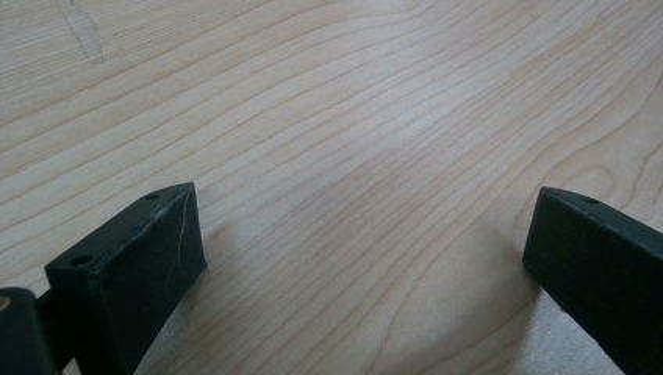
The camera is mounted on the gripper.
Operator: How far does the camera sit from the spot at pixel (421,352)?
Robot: approx. 87 mm
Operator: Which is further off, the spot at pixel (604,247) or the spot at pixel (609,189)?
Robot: the spot at pixel (609,189)
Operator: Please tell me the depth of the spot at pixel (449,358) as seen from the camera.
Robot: approx. 87 mm
